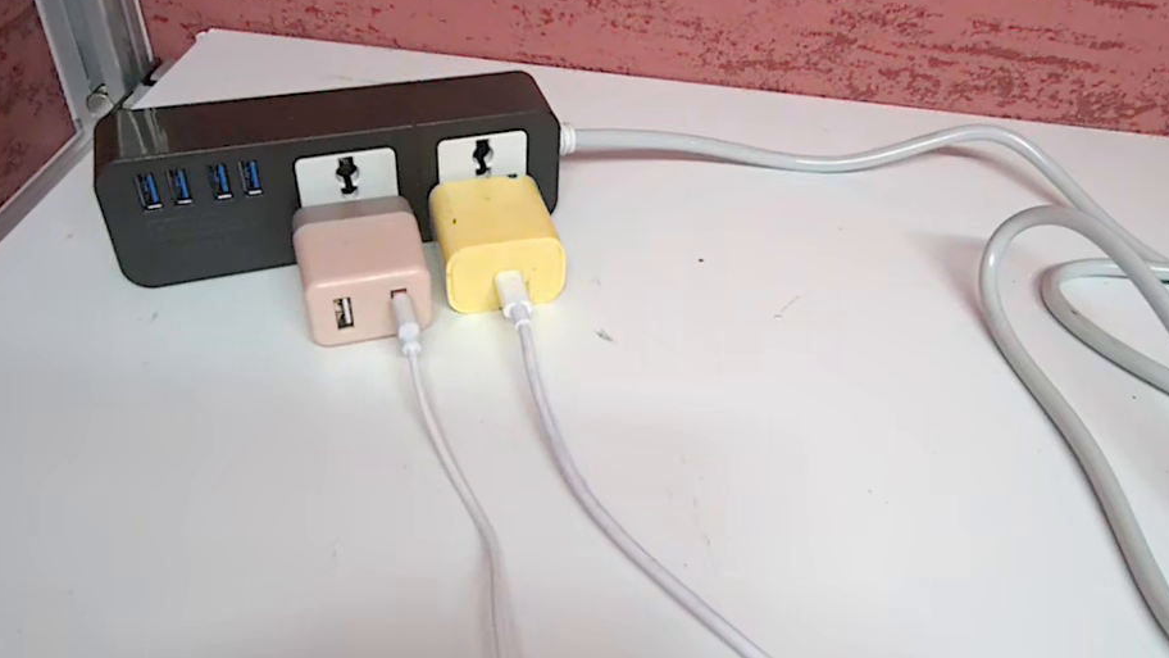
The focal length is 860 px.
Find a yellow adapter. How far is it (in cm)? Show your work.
Location: (492, 221)
Opposite edges: (441, 251), (557, 232)
Size in the image = √((557 - 441)² + (251 - 232)²) = 118 px
Real size ≈ 4.1 cm
Distance from the camera = focal length · real size / size in the image = 860 · 4.1 / 118 = 29.9 cm
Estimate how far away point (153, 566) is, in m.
0.226
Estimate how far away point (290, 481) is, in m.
0.249
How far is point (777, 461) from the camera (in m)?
0.272
